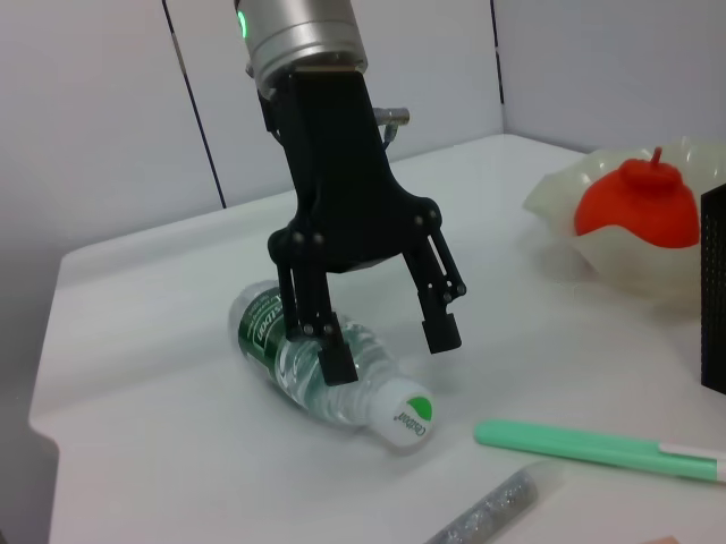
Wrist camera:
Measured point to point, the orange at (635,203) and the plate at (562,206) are 70 millimeters apart.
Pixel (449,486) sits 340 millimeters from the camera.
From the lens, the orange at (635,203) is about 500 millimeters away.
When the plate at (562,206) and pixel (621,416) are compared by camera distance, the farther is the plate at (562,206).
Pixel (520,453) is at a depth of 352 millimeters.
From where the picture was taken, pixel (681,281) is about 448 millimeters away.
